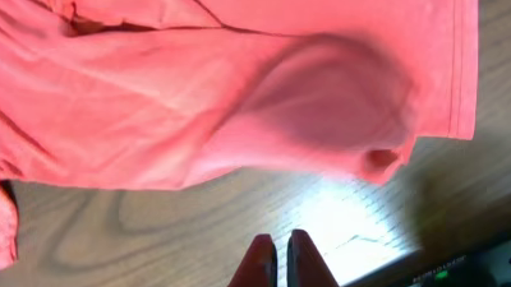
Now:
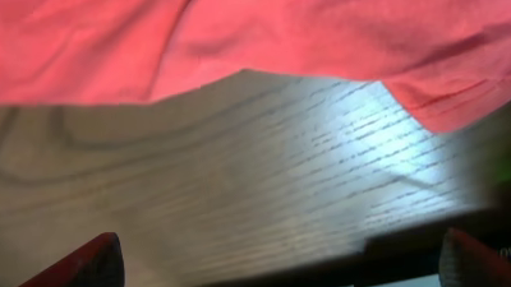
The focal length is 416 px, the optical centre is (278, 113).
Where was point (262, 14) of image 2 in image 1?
[263, 131]
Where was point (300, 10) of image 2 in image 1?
[286, 128]
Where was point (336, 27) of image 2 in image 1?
[307, 136]
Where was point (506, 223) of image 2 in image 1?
[428, 262]
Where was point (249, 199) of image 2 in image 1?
hidden
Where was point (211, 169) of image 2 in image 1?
[226, 241]
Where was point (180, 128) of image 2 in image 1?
[206, 211]
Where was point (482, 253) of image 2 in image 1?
on the gripper
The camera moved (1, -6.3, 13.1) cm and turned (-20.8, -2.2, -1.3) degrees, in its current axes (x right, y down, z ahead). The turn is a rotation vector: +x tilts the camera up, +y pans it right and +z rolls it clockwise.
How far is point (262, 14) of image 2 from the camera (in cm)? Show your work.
Match in image 1: (263, 131)
Lens distortion: small
Corrected for the turn = (263, 131) rotated by (20.8, 2.2, 1.3) degrees = (280, -25)
Parallax in y = -25 − 14 = -39 px
Pixels from centre = -25 − 113 = -138 px
Depth = (focal length × move down − pixels from centre × move ahead) / parallax = (416 × (-6.3) − (-138) × 13.1) / (-39) = (-2620.8 − (-1807.8)) / (-39) = -813 / (-39) = 20.8 cm
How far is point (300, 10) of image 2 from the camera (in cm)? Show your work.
Match in image 1: (286, 128)
Lens distortion: small
Corrected for the turn = (286, 128) rotated by (20.8, 2.2, 1.3) degrees = (305, -28)
Parallax in y = -28 − 10 = -38 px
Pixels from centre = -28 − 113 = -141 px
Depth = (focal length × move down − pixels from centre × move ahead) / parallax = (416 × (-6.3) − (-141) × 13.1) / (-38) = (-2620.8 − (-1847.1)) / (-38) = -773.7 / (-38) = 20.4 cm
